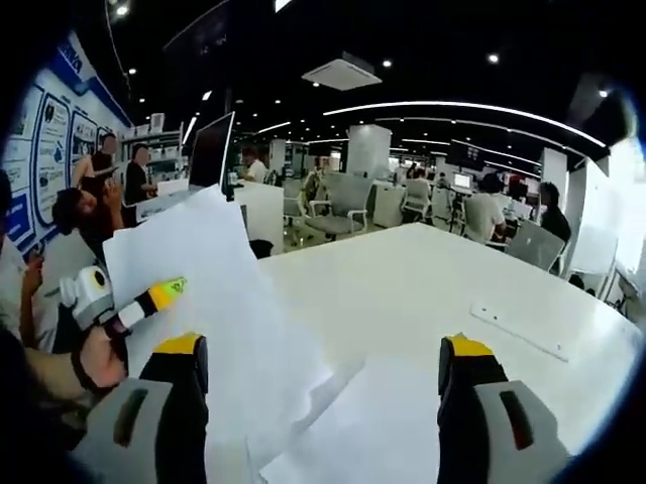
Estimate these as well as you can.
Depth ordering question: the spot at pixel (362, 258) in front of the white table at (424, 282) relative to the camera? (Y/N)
N.
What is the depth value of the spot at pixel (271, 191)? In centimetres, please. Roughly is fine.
195 centimetres.
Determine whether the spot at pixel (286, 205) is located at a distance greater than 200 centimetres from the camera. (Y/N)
Y.
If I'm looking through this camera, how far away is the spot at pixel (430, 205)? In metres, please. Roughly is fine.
3.40 metres.
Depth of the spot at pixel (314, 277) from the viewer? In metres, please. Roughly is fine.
0.47 metres.
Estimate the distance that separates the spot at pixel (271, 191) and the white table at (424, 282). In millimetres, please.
1765 millimetres.
